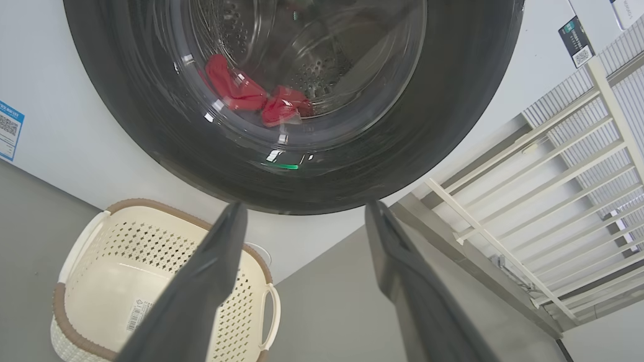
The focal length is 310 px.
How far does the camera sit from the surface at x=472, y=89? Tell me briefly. It's roughly 34.6 cm from the lens.
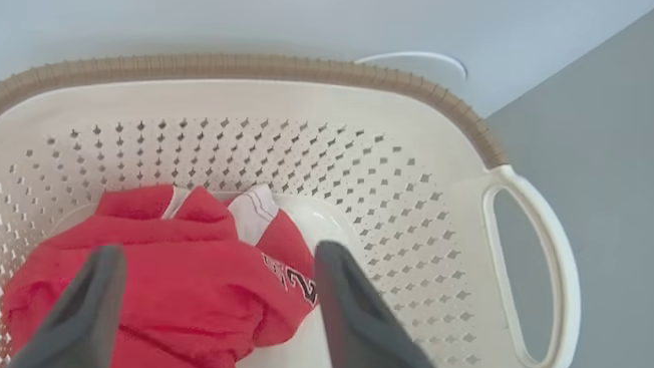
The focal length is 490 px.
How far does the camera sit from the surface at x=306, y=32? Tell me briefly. It's roughly 26.1 cm from the lens.
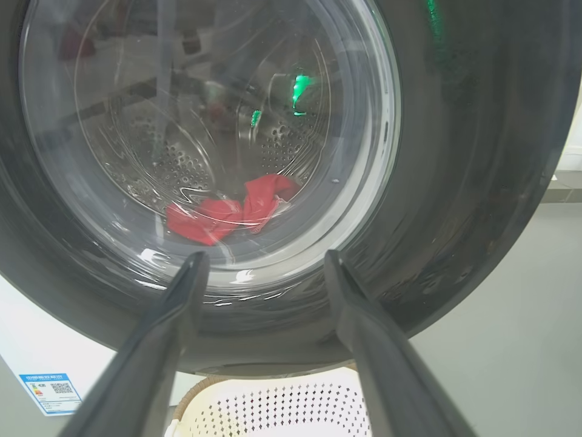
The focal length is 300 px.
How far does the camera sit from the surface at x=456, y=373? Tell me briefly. It's roughly 57.7 cm from the lens.
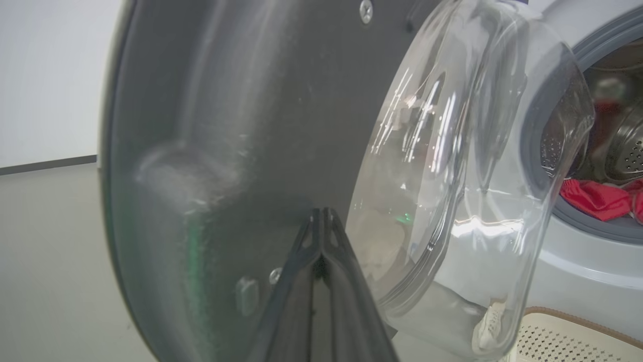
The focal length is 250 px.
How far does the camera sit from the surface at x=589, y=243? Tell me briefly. It's roughly 36.9 cm from the lens.
